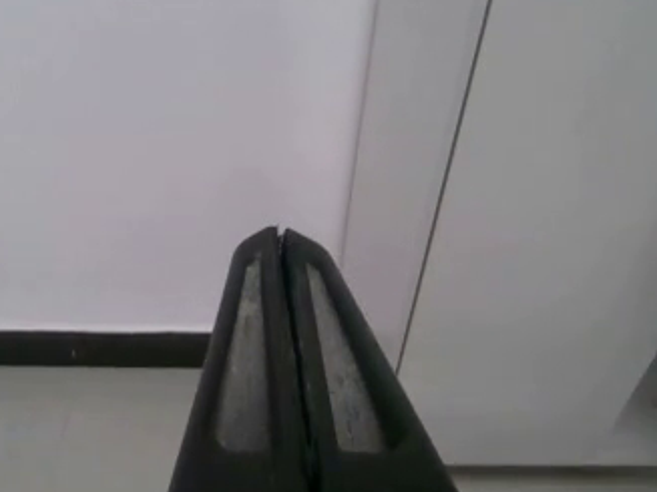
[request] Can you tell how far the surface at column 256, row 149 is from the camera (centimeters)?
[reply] The surface at column 256, row 149 appears at a camera distance of 66.6 cm.
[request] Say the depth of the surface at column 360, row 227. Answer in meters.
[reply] The surface at column 360, row 227 sits 0.651 m from the camera.
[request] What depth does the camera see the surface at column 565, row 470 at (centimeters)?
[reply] The depth of the surface at column 565, row 470 is 75.7 cm.
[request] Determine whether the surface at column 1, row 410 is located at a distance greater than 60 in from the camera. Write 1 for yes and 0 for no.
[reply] 0
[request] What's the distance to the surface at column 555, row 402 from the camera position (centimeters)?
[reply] From the lens, the surface at column 555, row 402 is about 59.6 cm away.
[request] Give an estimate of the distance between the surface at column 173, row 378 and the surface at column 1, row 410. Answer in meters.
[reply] Between the surface at column 173, row 378 and the surface at column 1, row 410, the distance is 0.213 m.
